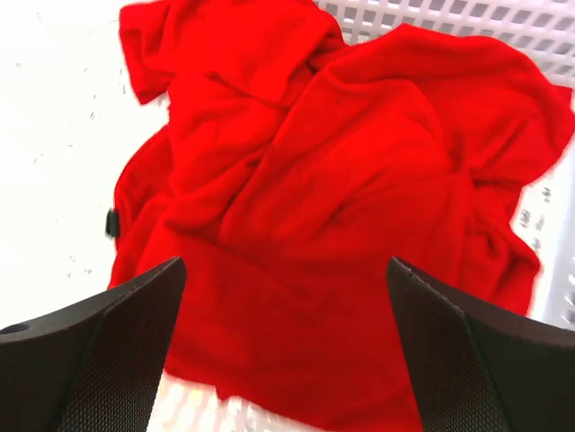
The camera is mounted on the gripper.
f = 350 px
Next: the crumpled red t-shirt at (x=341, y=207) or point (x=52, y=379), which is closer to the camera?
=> Should be point (x=52, y=379).
